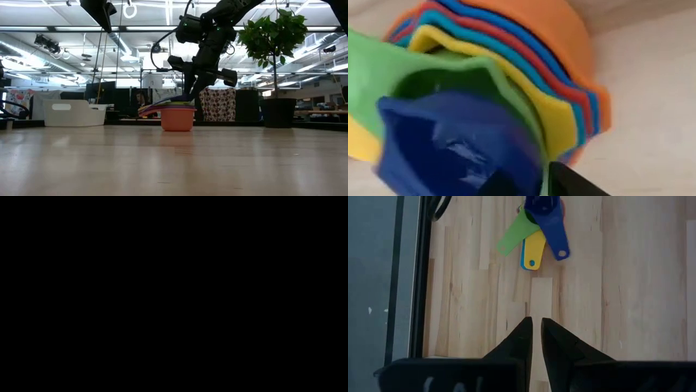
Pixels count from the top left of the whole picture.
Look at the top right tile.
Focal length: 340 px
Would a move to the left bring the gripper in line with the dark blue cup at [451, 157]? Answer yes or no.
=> Yes.
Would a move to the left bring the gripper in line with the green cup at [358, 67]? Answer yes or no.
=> Yes.
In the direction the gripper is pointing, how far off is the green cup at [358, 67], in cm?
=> 2
